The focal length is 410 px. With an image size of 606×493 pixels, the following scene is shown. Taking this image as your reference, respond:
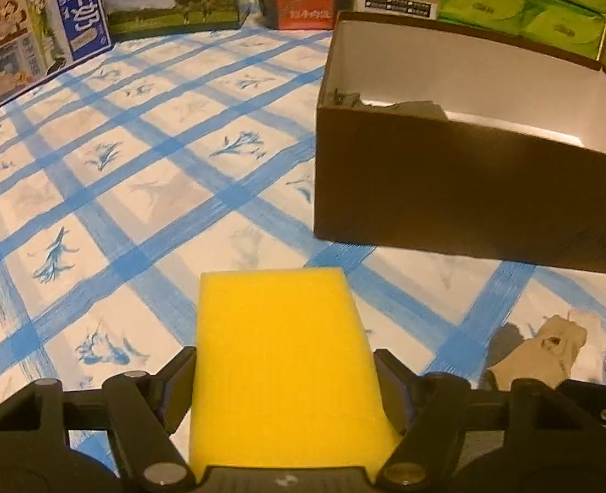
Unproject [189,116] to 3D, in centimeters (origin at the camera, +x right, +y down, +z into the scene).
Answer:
(-13.5, -15.7, 46.5)

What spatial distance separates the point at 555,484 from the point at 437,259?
0.27 meters

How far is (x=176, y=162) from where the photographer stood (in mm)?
400

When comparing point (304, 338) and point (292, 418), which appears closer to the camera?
point (292, 418)

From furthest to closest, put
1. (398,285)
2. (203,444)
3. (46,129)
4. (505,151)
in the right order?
(46,129)
(398,285)
(505,151)
(203,444)

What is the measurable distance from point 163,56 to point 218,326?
618 mm

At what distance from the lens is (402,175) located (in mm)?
267

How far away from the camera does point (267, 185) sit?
1.222ft

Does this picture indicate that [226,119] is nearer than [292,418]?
No

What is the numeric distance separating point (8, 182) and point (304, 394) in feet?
1.49

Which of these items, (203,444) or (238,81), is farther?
(238,81)

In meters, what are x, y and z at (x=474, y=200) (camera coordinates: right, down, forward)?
(0.121, -0.033, 0.271)

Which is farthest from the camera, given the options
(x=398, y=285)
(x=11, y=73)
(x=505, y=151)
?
(x=11, y=73)

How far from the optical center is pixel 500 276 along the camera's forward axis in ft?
0.98

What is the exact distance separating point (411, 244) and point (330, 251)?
64 mm

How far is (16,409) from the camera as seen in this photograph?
0.233 ft

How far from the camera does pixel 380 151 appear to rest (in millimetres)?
256

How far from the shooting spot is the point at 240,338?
14.8 cm

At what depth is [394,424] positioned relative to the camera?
11.4cm

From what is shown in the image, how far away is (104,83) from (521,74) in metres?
0.59

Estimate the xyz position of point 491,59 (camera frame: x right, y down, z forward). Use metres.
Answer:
(0.222, -0.219, 0.407)

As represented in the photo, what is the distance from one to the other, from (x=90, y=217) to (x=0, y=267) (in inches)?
4.03

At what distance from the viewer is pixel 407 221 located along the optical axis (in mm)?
298
